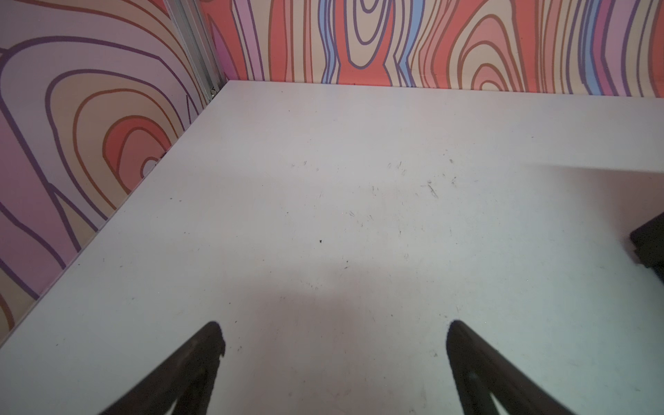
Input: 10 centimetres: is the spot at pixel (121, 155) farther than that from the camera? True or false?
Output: True
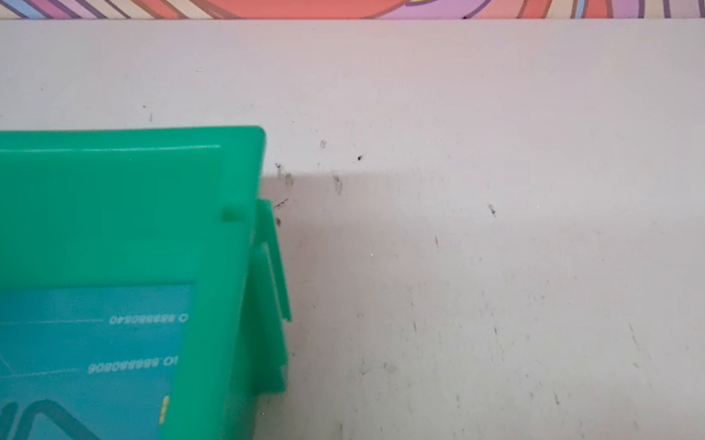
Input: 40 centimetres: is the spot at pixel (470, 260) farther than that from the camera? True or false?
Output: False
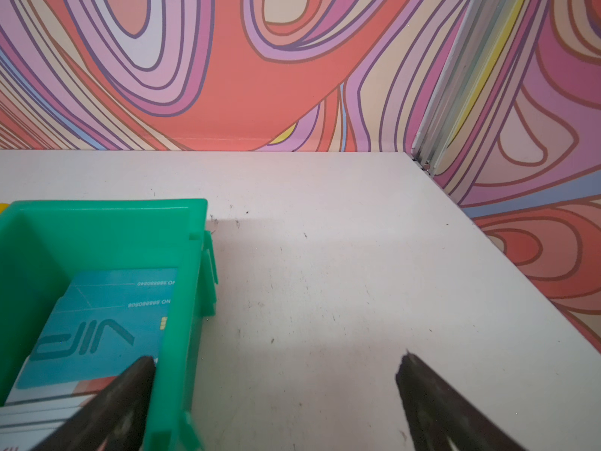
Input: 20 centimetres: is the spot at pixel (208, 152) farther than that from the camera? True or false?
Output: True
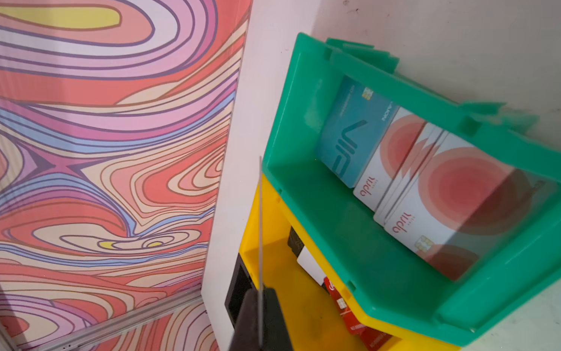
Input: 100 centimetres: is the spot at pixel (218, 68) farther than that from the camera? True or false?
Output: False
